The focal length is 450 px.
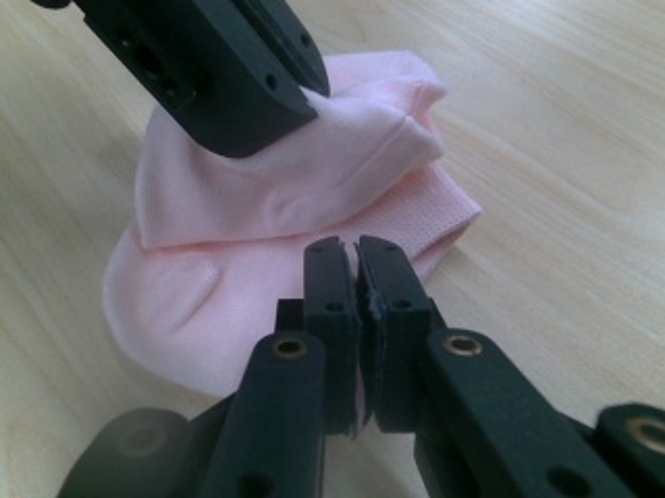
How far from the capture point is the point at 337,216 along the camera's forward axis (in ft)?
0.332

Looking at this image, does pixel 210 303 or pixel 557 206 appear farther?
pixel 557 206

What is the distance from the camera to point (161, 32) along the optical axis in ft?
0.237

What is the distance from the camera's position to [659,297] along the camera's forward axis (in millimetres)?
123

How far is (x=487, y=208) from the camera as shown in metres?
0.139

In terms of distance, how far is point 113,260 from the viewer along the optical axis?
125 millimetres

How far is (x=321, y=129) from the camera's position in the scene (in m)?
0.091

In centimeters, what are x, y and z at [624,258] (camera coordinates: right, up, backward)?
(8.1, -0.3, -12.9)

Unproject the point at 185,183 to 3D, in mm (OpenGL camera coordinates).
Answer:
(-32, 14, -98)

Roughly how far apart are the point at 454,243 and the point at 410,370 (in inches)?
2.67

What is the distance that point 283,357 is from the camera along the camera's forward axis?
0.206 feet

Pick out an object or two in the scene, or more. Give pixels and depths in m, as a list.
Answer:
- pink cloth (215,297): 0.103 m

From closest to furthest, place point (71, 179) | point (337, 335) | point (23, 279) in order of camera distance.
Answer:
point (337, 335), point (23, 279), point (71, 179)

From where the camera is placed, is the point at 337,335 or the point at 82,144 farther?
the point at 82,144

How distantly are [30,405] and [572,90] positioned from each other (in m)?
0.198

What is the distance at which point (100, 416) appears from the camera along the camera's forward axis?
0.342 ft

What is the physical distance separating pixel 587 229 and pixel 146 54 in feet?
0.408

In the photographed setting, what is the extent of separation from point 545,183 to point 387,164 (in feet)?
0.247
